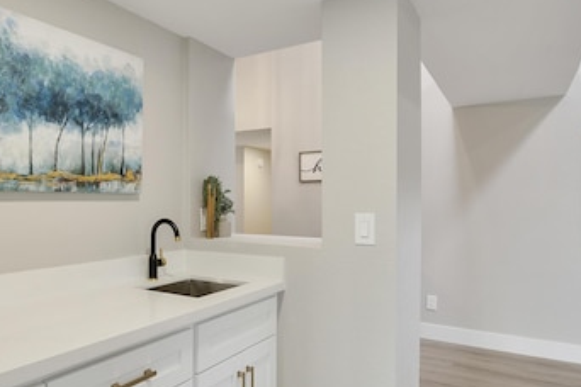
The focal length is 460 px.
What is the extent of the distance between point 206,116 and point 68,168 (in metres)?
0.98

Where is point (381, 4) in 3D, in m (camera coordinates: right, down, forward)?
(0.35, -0.78, 2.00)

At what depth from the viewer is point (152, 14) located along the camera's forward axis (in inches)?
85.0

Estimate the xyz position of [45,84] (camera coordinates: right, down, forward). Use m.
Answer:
(-0.97, -0.43, 1.66)

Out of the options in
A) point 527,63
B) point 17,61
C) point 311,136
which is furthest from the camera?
point 311,136

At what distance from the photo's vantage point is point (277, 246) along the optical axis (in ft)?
7.15

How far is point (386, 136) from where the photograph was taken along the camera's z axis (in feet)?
6.43

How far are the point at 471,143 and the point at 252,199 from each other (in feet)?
11.3

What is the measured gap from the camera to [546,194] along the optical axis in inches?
166

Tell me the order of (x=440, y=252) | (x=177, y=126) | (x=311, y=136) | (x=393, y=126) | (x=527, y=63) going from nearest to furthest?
(x=393, y=126)
(x=177, y=126)
(x=527, y=63)
(x=440, y=252)
(x=311, y=136)

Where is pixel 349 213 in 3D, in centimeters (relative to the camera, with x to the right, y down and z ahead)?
(23, 9, 203)

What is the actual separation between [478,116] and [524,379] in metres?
2.23

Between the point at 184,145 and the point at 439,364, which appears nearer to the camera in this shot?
the point at 184,145

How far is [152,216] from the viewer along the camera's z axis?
7.37 ft

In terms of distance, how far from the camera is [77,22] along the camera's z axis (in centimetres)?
184

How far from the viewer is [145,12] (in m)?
2.13

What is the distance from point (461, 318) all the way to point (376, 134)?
3.10 meters

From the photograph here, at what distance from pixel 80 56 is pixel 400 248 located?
5.11 feet

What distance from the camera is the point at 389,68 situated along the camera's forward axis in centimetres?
197

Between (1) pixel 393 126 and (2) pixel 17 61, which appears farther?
(1) pixel 393 126

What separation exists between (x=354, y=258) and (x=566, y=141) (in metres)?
2.97

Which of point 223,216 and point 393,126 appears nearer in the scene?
point 393,126

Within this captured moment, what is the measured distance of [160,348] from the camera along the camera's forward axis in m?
1.39
